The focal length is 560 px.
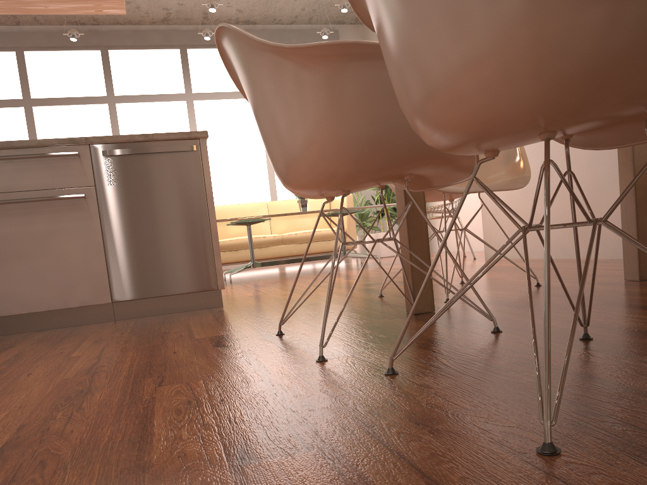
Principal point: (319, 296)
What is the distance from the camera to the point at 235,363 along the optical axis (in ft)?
4.65

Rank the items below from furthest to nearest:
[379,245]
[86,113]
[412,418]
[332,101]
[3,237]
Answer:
1. [86,113]
2. [379,245]
3. [3,237]
4. [332,101]
5. [412,418]

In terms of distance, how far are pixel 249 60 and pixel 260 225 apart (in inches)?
213

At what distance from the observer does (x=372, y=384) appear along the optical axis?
3.53 feet

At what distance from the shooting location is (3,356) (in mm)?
1971

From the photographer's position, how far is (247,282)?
4.77 metres

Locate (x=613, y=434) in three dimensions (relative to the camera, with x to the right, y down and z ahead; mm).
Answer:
(376, 177, 714)

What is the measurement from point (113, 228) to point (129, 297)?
348 millimetres

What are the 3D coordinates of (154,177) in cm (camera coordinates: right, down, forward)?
(-82, -59, 276)

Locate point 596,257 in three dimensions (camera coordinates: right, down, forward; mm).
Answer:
(526, -74, 1059)

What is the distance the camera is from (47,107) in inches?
284

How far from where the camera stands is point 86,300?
272 cm

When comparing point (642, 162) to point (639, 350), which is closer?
point (639, 350)

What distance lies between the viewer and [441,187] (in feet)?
5.56

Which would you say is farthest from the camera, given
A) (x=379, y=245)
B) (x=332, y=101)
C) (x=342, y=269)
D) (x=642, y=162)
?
(x=379, y=245)

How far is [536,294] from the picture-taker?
2.10 meters

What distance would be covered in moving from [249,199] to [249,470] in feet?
24.6

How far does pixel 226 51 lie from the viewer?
4.97ft

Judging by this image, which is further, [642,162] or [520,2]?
[642,162]

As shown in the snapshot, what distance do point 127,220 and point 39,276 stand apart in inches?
19.2

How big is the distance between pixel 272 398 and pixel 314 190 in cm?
64

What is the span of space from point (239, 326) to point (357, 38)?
24.2 feet

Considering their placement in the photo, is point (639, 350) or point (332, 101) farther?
point (332, 101)
